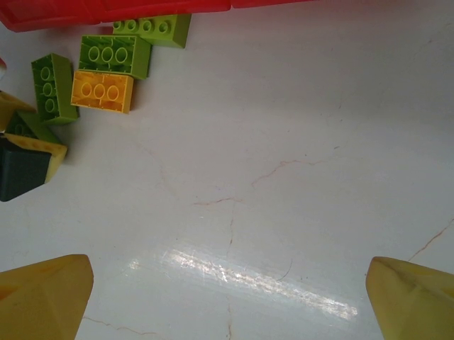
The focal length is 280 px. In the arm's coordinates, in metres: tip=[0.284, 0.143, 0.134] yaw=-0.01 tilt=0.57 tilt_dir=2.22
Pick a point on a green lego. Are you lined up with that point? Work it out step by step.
Green lego: pixel (117, 54)
Where the gripper would land: (289, 212)
Offset right in the image ~ -0.142 m
Offset up in the image ~ 0.129 m
Image right, in the arm's axes = (cos(yaw), sin(yaw)) = (cos(-0.01), sin(-0.01)) = (1.000, -0.010)
Image up, in the arm's axes = (-sin(yaw), cos(yaw)) = (0.010, 1.000)
Move = offset right * image right + offset up * image up = -0.142 * (1.000, -0.010) + 0.129 * (0.010, 1.000) = (-0.141, 0.130) m
Target = tip + move = (0.284, 0.143) + (-0.141, 0.130) = (0.143, 0.273) m
Distance to move = sqrt((-0.141)**2 + 0.130**2) = 0.192 m
Lined up (within 0.02 m)? 0.192 >= 0.02, so no
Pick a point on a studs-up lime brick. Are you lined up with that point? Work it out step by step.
Studs-up lime brick: pixel (166, 30)
Where the gripper would land: (289, 212)
Offset right in the image ~ -0.091 m
Offset up in the image ~ 0.139 m
Image right, in the arm's axes = (cos(yaw), sin(yaw)) = (cos(-0.01), sin(-0.01)) = (1.000, -0.010)
Image up, in the arm's axes = (-sin(yaw), cos(yaw)) = (0.010, 1.000)
Move = offset right * image right + offset up * image up = -0.091 * (1.000, -0.010) + 0.139 * (0.010, 1.000) = (-0.090, 0.140) m
Target = tip + move = (0.284, 0.143) + (-0.090, 0.140) = (0.194, 0.283) m
Distance to move = sqrt((-0.090)**2 + 0.140**2) = 0.166 m
Lined up (within 0.02 m)? 0.166 >= 0.02, so no
